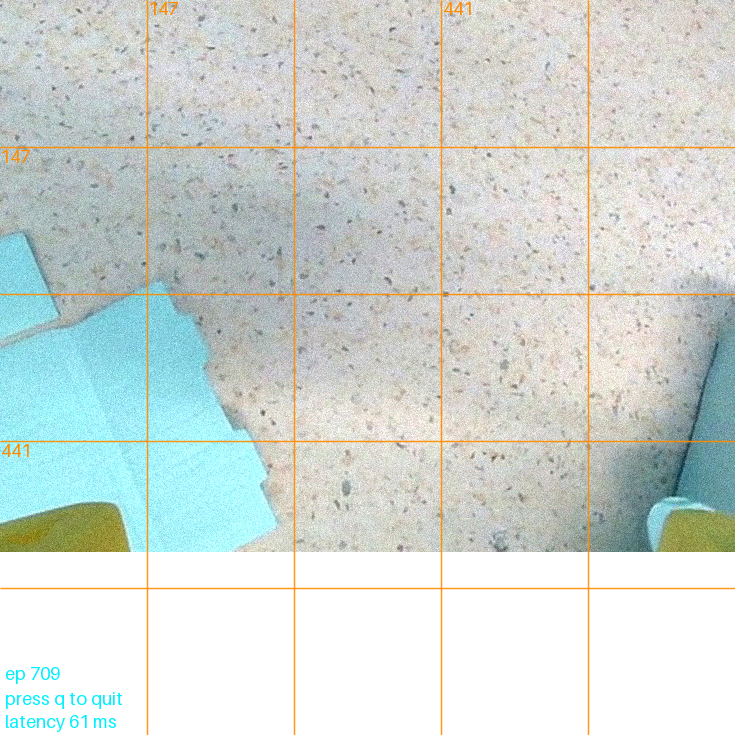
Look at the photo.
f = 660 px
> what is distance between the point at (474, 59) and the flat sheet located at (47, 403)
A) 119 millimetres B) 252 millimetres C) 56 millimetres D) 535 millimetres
B
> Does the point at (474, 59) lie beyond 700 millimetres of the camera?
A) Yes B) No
B
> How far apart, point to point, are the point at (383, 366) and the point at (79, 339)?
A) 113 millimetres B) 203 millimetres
A
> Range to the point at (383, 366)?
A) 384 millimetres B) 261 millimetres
B
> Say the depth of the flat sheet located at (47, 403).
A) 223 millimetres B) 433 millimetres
A
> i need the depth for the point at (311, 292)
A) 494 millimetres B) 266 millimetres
B
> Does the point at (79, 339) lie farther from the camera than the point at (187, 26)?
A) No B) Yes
A
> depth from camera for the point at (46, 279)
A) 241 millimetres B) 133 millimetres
A
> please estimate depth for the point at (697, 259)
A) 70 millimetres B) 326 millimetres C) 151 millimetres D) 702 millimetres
B
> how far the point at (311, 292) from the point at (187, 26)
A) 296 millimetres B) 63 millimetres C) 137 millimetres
C
